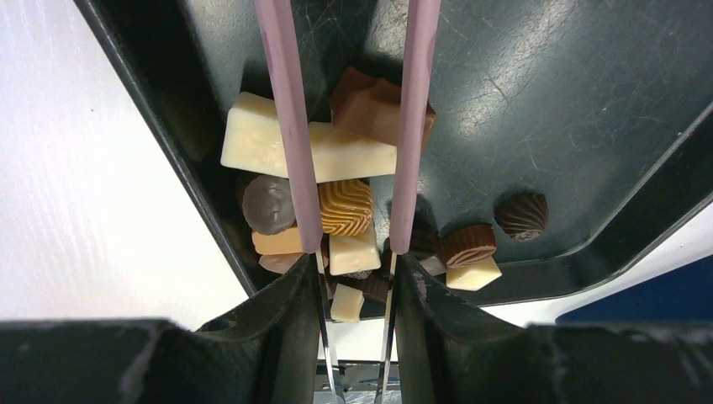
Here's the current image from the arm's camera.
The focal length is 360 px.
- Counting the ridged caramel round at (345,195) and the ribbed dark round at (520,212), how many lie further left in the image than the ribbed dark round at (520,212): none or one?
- One
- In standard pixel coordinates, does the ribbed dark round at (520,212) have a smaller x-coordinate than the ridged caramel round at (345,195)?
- No
